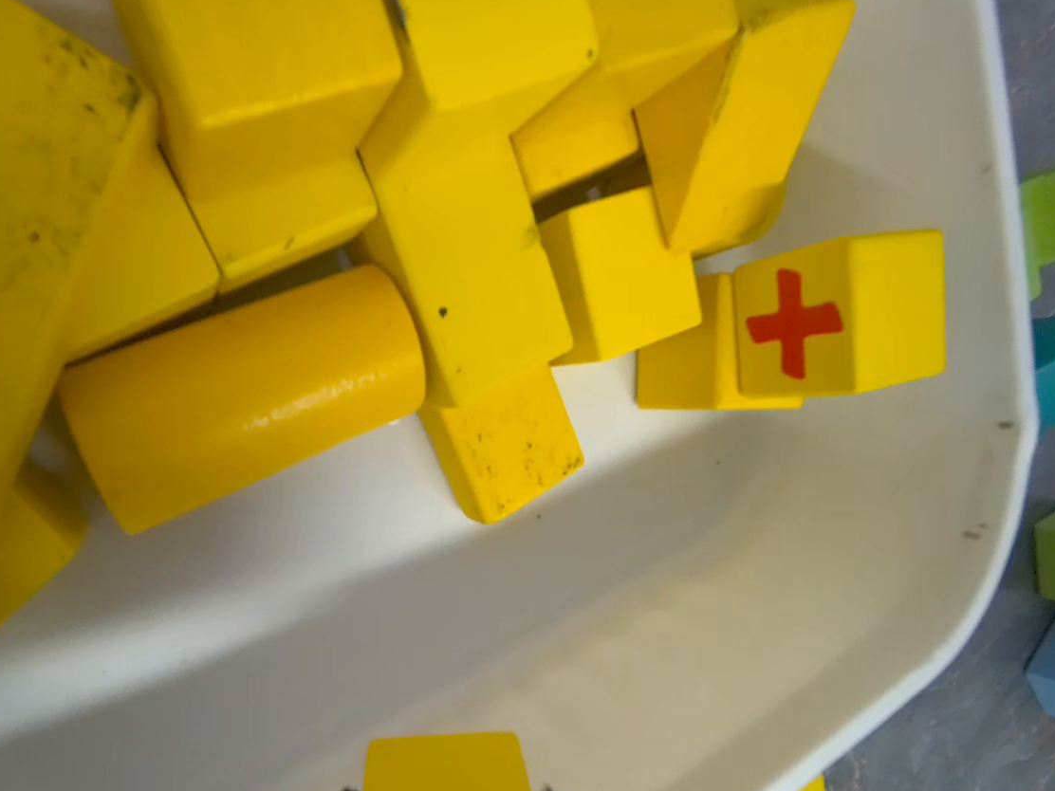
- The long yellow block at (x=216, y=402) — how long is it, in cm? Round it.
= 6
